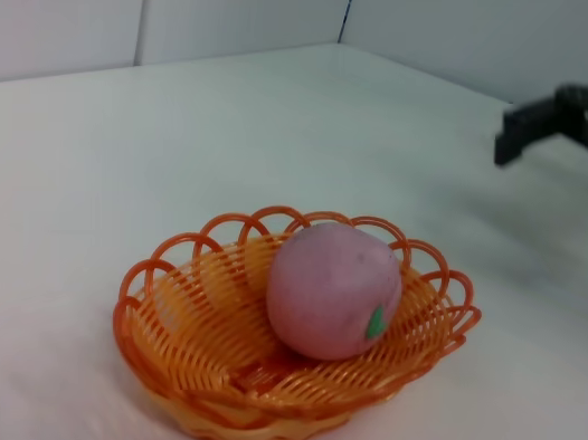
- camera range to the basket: 27.3 cm.
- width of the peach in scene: 5.7 cm.
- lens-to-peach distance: 27.7 cm.
